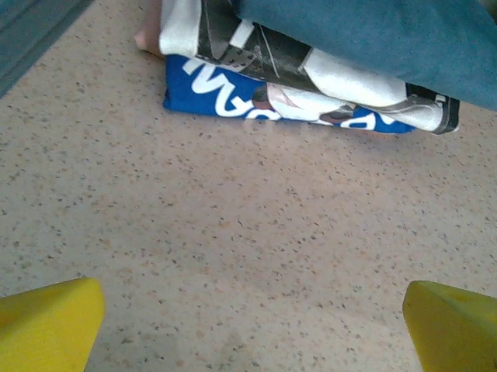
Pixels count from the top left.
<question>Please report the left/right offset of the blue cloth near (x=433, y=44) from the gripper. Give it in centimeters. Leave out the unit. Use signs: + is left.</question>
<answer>-10.6</answer>
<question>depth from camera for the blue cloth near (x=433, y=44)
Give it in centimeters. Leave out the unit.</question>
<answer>17.6</answer>
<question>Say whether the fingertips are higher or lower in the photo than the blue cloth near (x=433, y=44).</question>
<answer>lower</answer>
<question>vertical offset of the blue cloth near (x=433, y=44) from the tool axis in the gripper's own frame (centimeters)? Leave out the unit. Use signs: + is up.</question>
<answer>+6.7</answer>
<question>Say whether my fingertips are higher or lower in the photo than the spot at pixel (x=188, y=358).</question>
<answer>higher</answer>
